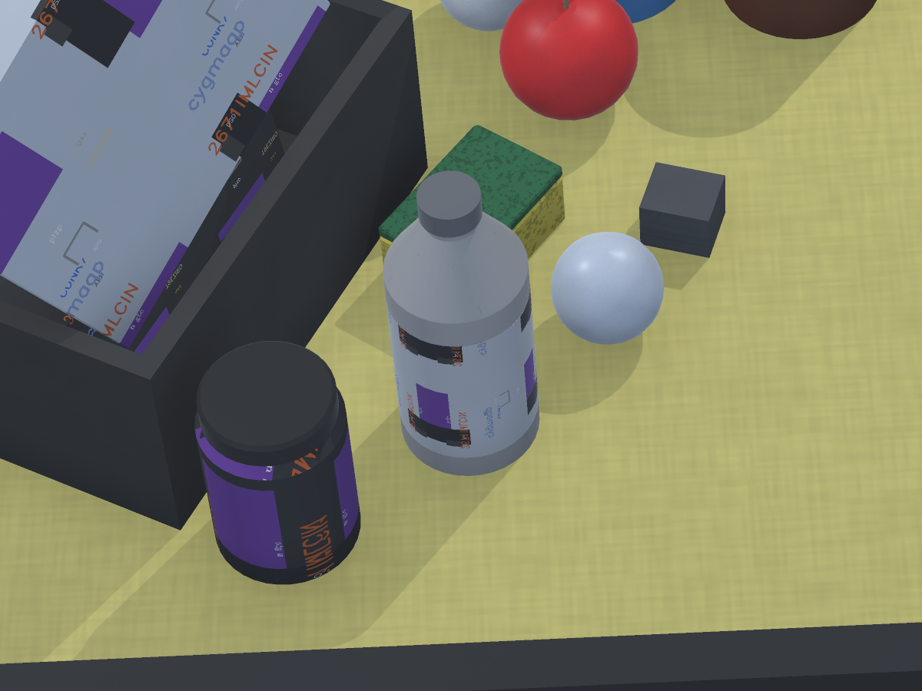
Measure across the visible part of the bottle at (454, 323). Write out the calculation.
Actual span ≈ 6.8 cm
Edge pixels: (390, 329), (531, 317)
Apparent span = √((531 - 390)² + (329 - 317)²) = 142 px
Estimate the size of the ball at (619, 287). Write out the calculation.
Actual span ≈ 5.6 cm
Edge pixels: (551, 287), (663, 287)
Apparent span = 663 - 551 = 112 px
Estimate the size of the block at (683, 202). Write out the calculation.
Actual span ≈ 4.3 cm
Edge pixels: (674, 250), (690, 169)
Apparent span = √((690 - 674)² + (250 - 169)²) = 83 px
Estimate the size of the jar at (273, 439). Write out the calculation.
Actual span ≈ 12.3 cm
Edge pixels: (257, 342), (297, 583)
Apparent span = √((297 - 257)² + (583 - 342)²) = 244 px
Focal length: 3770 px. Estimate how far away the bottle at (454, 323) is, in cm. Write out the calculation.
Depth = focal length · actual span / apparent span = 3770 · 6.8 / 142 = 180.5 cm
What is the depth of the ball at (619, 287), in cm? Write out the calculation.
Depth = focal length · actual span / apparent span = 3770 · 5.6 / 112 = 188.5 cm
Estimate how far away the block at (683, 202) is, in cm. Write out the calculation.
Depth = focal length · actual span / apparent span = 3770 · 4.3 / 83 = 195.3 cm
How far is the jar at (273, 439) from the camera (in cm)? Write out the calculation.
Depth = focal length · actual span / apparent span = 3770 · 12.3 / 244 = 190.0 cm
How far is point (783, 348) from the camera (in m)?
1.899
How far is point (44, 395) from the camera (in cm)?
181.7
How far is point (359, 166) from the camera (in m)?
1.904
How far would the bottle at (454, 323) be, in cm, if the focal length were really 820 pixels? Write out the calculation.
Depth = focal length · actual span / apparent span = 820 · 6.8 / 142 = 39.3 cm
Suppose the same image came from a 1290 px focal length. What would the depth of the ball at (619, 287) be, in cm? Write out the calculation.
Depth = focal length · actual span / apparent span = 1290 · 5.6 / 112 = 64.5 cm
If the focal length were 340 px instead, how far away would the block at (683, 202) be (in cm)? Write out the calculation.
Depth = focal length · actual span / apparent span = 340 · 4.3 / 83 = 17.6 cm
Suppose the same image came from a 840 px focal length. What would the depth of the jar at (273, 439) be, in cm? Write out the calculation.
Depth = focal length · actual span / apparent span = 840 · 12.3 / 244 = 42.3 cm
